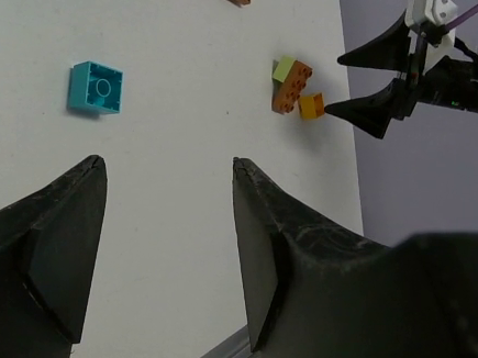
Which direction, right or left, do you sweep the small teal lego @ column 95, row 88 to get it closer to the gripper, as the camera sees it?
right
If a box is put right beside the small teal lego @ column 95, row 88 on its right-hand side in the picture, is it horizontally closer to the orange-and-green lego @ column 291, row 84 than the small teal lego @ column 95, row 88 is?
yes
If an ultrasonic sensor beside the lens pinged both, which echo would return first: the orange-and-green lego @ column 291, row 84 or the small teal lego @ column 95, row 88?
the small teal lego
